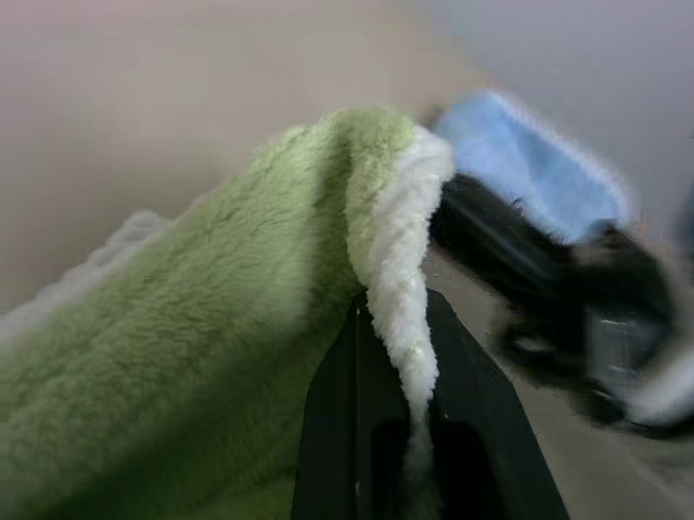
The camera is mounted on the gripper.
1. In this picture, how far from the camera is the spot at (197,452) (centimeters)?
8.3 centimetres
2. I'm wondering how far the spot at (268,221) is from the spot at (324,360). (Unit: centimeters)
2.8 centimetres
3. the depth at the spot at (318,234) (centimeters)?
8.4 centimetres
4. Determine whether the spot at (324,360) is located at a distance greater than 10 centimetres from the camera. Write 1 for yes and 0 for no.
0
